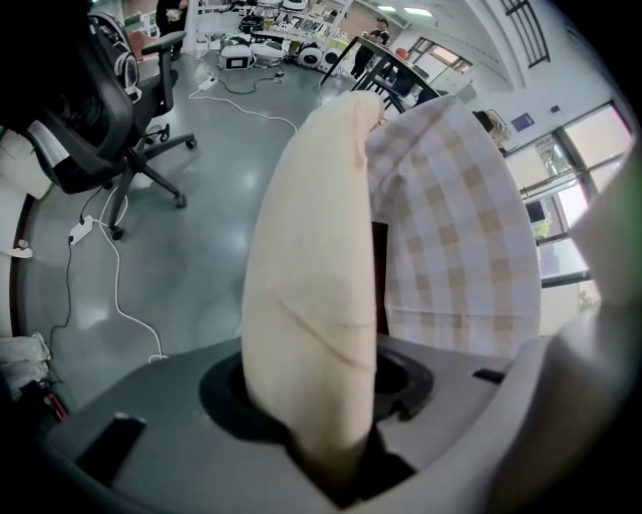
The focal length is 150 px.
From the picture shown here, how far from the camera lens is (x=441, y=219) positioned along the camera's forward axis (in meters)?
0.221

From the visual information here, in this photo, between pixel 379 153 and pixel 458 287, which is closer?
pixel 458 287

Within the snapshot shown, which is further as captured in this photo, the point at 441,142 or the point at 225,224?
the point at 225,224

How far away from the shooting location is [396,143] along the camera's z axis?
27.3cm

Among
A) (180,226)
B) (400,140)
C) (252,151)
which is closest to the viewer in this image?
(400,140)

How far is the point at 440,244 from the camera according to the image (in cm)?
22.8

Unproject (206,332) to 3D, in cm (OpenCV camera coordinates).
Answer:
(-46.9, 31.7, 50.5)

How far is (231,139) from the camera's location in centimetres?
69.4

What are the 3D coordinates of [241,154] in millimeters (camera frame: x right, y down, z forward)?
(-439, -581, 703)

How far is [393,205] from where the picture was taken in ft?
1.121

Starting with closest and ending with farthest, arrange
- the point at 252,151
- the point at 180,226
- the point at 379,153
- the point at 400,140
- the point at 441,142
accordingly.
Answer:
the point at 441,142 → the point at 400,140 → the point at 379,153 → the point at 180,226 → the point at 252,151

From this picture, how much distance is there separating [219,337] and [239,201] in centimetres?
62.5

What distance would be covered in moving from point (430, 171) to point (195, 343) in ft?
3.060

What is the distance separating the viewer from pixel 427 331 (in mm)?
249

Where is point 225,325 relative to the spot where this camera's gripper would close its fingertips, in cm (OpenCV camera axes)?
(-39.9, 23.5, 43.1)

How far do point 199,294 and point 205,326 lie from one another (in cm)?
13.7

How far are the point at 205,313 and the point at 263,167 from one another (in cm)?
78.4

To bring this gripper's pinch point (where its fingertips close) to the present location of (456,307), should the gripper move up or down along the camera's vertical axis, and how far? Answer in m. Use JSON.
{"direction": "down", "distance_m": 0.033}

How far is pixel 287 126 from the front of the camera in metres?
0.858

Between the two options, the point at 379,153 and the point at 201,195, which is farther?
the point at 201,195

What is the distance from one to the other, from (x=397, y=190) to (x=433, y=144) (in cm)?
13.2

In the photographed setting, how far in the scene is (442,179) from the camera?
205 mm

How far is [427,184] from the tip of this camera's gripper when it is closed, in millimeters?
306

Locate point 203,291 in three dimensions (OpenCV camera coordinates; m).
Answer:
(-0.484, 0.146, 0.534)

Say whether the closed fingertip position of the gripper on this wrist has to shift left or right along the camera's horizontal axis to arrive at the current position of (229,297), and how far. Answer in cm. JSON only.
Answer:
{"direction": "left", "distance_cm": 38.5}

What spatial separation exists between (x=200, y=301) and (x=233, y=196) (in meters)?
0.506

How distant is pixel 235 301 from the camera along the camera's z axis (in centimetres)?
57.7
